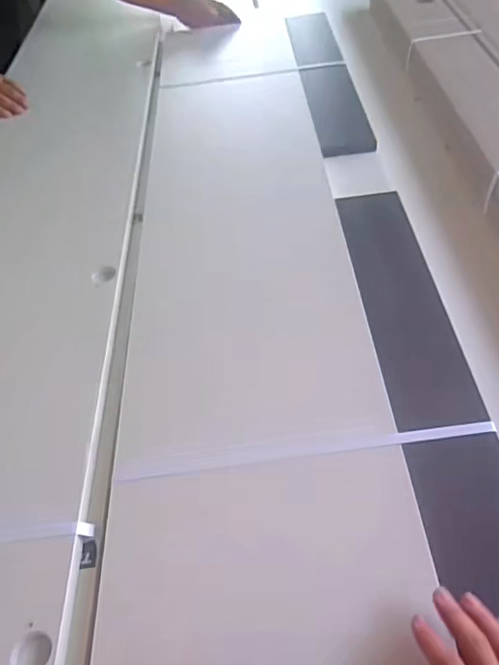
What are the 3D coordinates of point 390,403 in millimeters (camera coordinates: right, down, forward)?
(154, 78, 582)

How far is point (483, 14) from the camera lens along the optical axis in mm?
1363

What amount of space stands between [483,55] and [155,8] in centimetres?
83.5

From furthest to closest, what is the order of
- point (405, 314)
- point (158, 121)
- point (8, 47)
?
point (8, 47) > point (158, 121) > point (405, 314)

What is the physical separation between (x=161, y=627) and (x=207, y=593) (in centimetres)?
4.7

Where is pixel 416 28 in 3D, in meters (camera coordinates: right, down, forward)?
(0.371, -0.668, 1.237)

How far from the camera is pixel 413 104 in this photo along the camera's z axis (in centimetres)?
117.8

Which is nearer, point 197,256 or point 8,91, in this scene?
point 197,256

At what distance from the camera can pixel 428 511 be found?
49.6 centimetres

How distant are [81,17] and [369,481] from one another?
56.62 inches

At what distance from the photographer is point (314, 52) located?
123.3 centimetres

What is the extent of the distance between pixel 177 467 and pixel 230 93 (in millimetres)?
869

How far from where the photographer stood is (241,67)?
1455mm

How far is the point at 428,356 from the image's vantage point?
61.6cm

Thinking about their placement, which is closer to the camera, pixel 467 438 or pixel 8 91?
pixel 467 438

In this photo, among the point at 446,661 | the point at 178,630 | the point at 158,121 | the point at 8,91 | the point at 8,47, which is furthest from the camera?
the point at 8,47

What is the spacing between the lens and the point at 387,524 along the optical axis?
492 millimetres

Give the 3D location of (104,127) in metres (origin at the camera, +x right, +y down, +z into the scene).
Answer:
(-0.282, -0.400, 1.131)

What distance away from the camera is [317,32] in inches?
51.26

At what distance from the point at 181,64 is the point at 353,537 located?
1325mm

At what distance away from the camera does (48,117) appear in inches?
46.47

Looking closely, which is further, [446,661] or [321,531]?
[321,531]

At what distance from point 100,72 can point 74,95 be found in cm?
10.5
